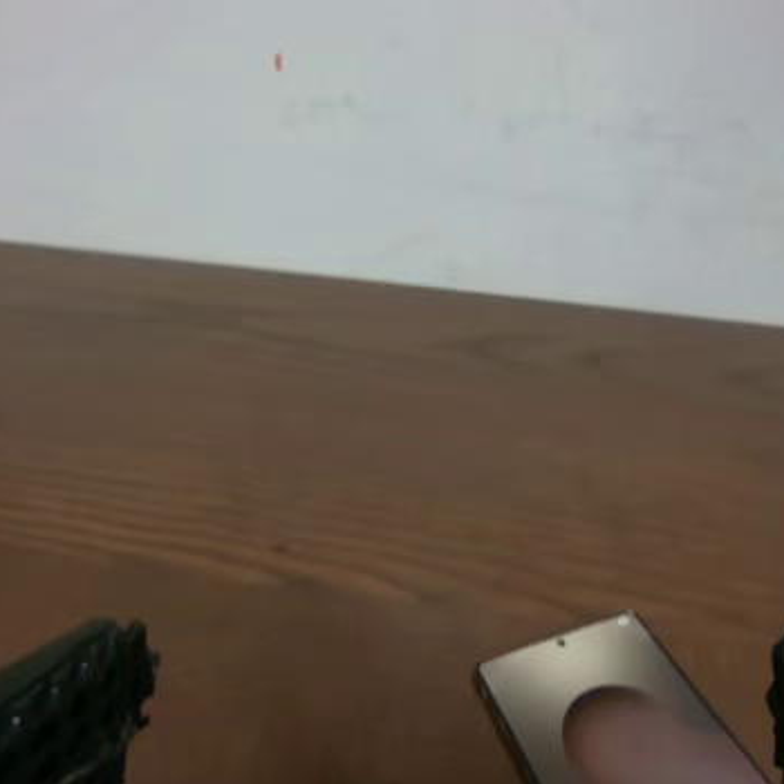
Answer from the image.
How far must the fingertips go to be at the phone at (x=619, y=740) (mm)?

The phone at (x=619, y=740) is 194 millimetres away.

